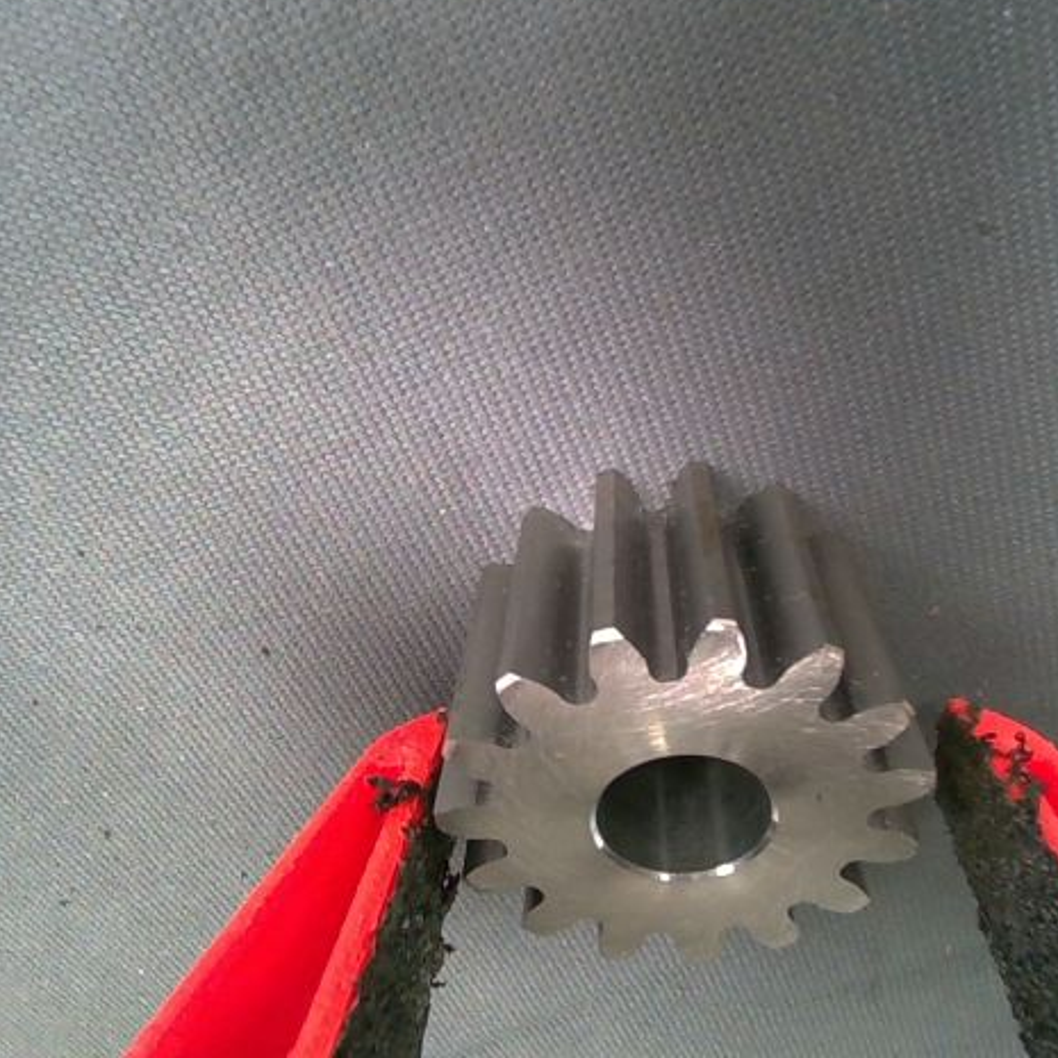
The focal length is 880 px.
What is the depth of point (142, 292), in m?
0.08
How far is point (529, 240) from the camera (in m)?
0.08
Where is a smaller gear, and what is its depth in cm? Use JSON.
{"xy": [681, 740], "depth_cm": 7.1}
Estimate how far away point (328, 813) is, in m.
0.07
